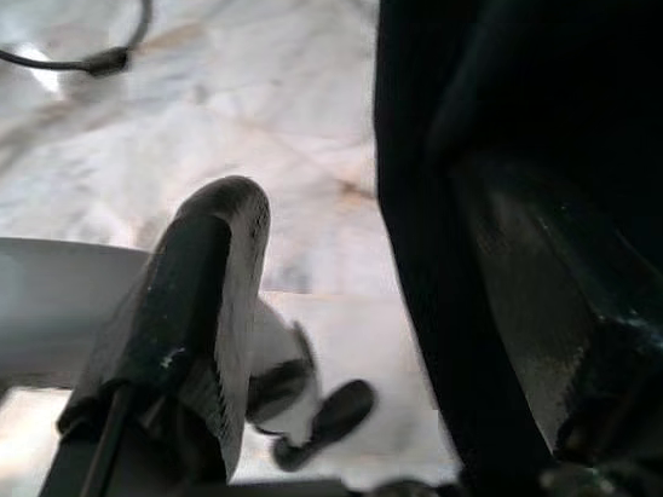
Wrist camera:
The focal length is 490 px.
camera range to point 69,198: 0.92 m
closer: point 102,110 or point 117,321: point 117,321
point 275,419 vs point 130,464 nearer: point 130,464
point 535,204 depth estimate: 0.07 m
